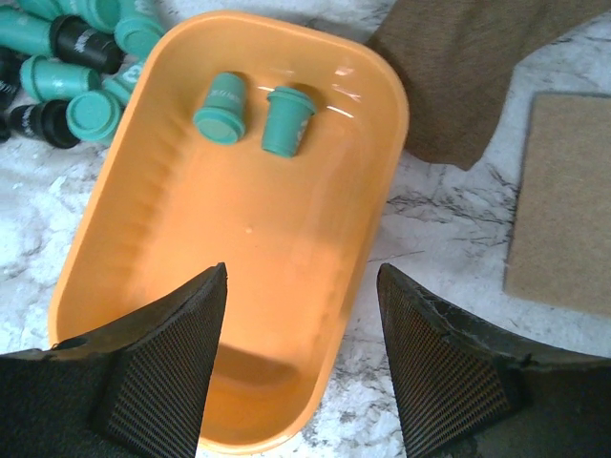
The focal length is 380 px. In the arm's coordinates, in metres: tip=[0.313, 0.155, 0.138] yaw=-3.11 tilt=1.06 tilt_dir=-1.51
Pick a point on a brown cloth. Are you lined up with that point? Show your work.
Brown cloth: pixel (452, 50)
Spot straight below the gripper: (310, 287)
Gap right in the image ~ 0.086 m
Gap up in the image ~ 0.129 m
Image right, in the arm's axes = (cos(yaw), sin(yaw)) = (cos(-3.11), sin(-3.11)) = (-1.000, -0.032)
Image up, in the arm's axes = (-sin(yaw), cos(yaw)) = (0.032, -1.000)
Move = gap right * image right + gap up * image up = 0.086 * (-1.000, -0.032) + 0.129 * (0.032, -1.000) = (-0.082, -0.132) m
New position = tip + move = (0.313, 0.155) + (-0.082, -0.132) = (0.231, 0.023) m
Distance to move = sqrt((-0.082)**2 + (-0.132)**2) = 0.155 m
Lined up (within 0.02 m)? 0.155 >= 0.02, so no
